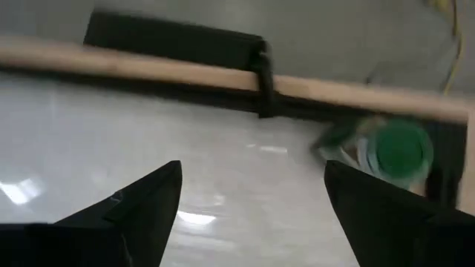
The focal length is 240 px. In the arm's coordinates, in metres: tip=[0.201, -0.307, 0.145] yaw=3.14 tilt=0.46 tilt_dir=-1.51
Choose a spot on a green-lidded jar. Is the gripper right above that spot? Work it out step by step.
Green-lidded jar: at (392, 152)
Going straight down, the gripper lands at: (249, 163)
Error right in the picture ≈ 0.092 m
Error up in the picture ≈ 0.011 m
Picture right, in the arm's axes = (cos(yaw), sin(yaw)) = (cos(3.14), sin(3.14)) = (-1.000, 0.002)
Picture up, in the arm's axes = (-sin(yaw), cos(yaw)) = (-0.002, -1.000)
Move = error right × picture right + error up × picture up = 0.092 × (-1.000, 0.002) + 0.011 × (-0.002, -1.000) = (-0.092, -0.011) m
Goal = tip + move = (0.201, -0.307) + (-0.092, -0.011) = (0.109, -0.318) m
Length of the move = √((-0.092)² + (-0.011)²) = 0.093 m
Lined up (within 0.02 m)? 0.093 ≥ 0.02, so no
